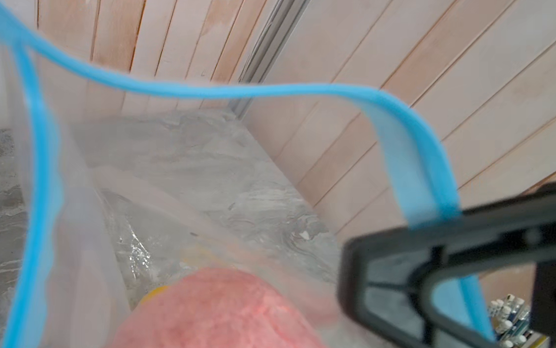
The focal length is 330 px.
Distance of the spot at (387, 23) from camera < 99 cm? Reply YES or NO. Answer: YES
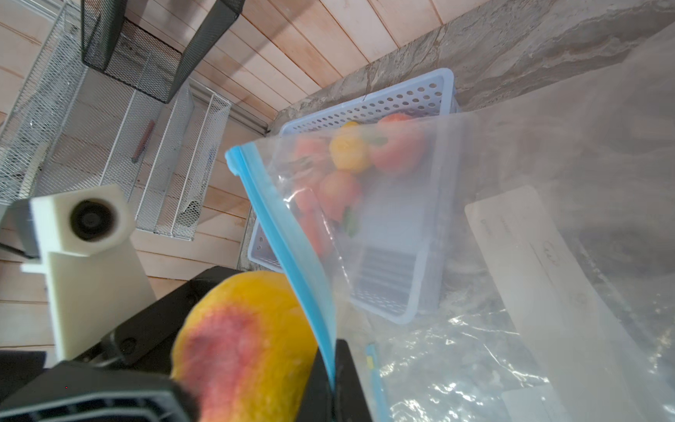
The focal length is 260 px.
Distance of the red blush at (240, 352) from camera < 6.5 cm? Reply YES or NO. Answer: NO
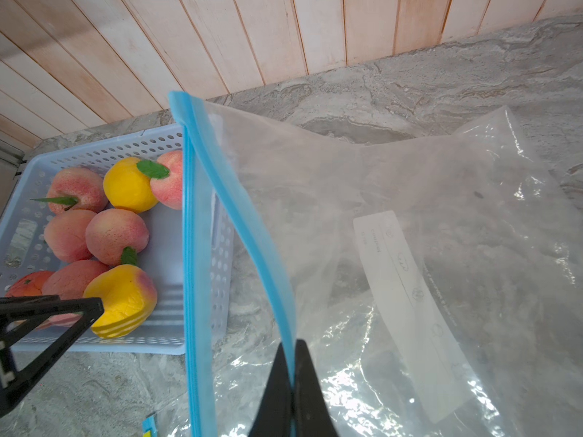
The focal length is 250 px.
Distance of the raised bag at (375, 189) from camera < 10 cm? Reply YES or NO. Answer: NO
